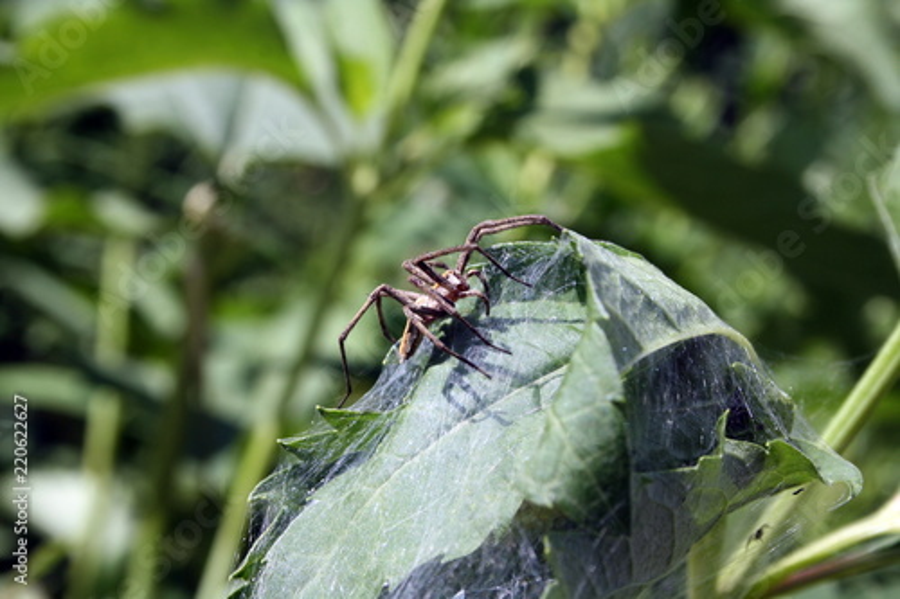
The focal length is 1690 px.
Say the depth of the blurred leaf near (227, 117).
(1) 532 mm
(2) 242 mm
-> 1
